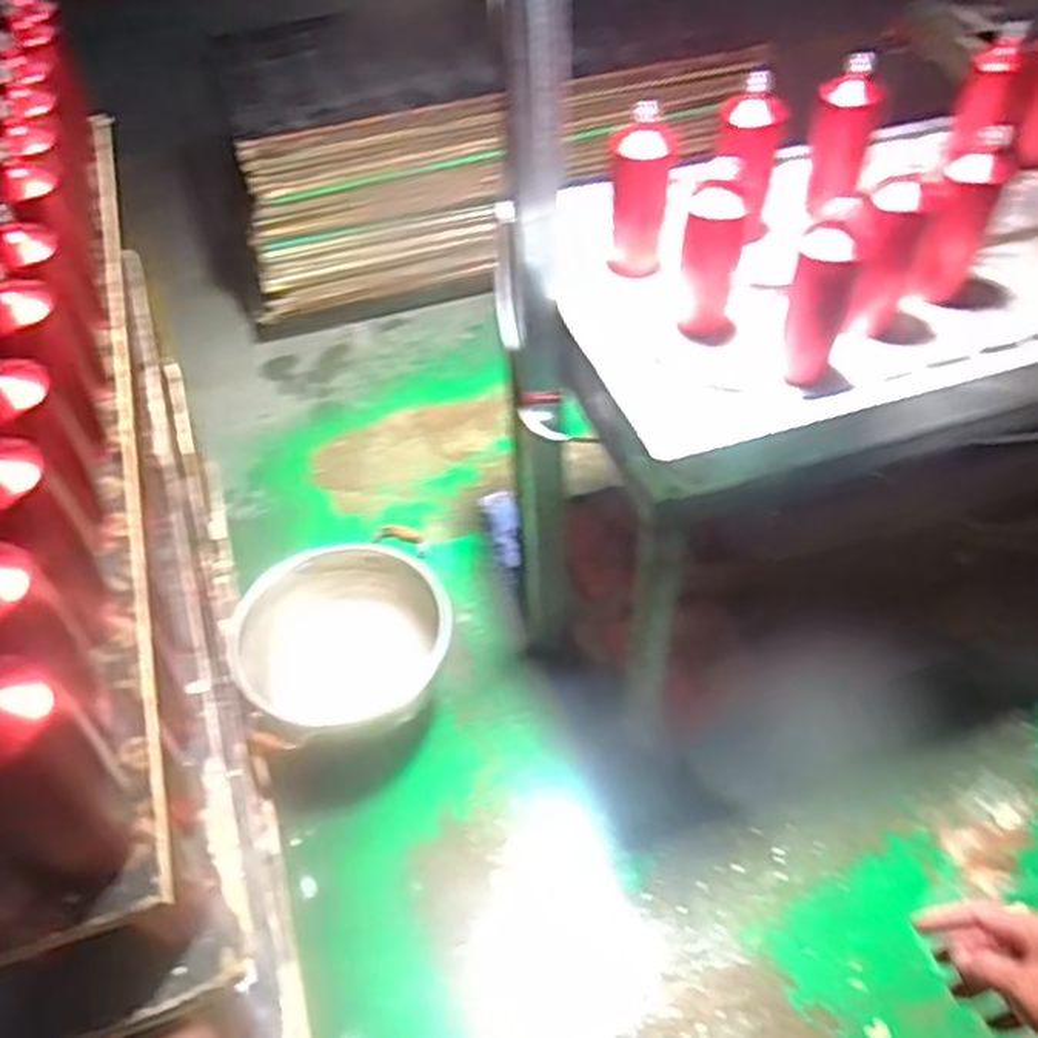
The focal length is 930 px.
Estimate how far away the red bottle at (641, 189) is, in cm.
114.7
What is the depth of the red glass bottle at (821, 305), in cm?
101.3
